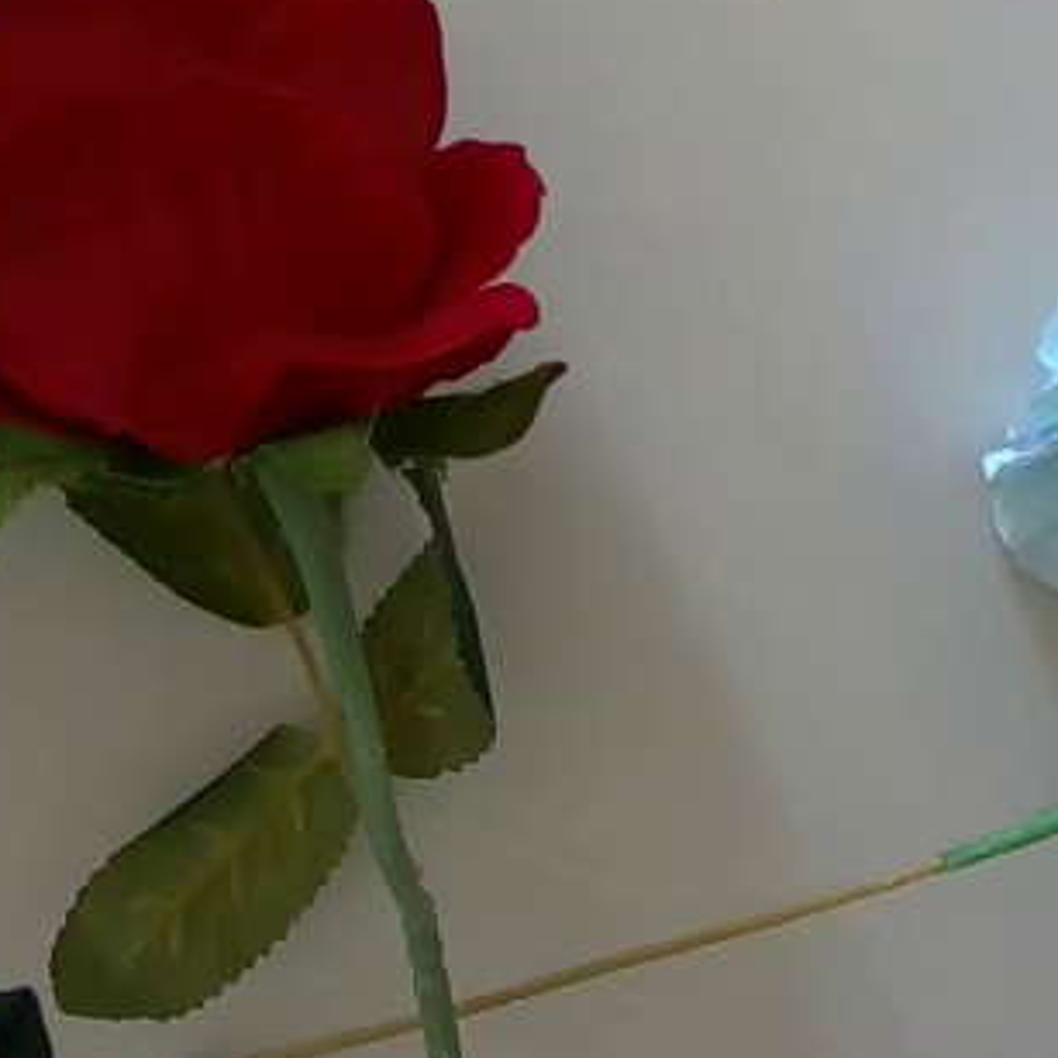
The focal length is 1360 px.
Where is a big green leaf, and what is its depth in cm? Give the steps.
Position in the image: (174, 918)
Edge pixels: (155, 826), (257, 957)
Apparent size = √((257 − 155)² + (957 − 826)²) = 166 px
True size ≈ 2.7 cm
Depth = focal length × true size / apparent size = 1360 × 2.7 / 166 = 22.1 cm
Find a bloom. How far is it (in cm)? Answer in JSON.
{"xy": [222, 198], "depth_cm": 14.2}
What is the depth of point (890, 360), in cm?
26.2
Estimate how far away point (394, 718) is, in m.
0.217
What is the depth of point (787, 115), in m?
0.247
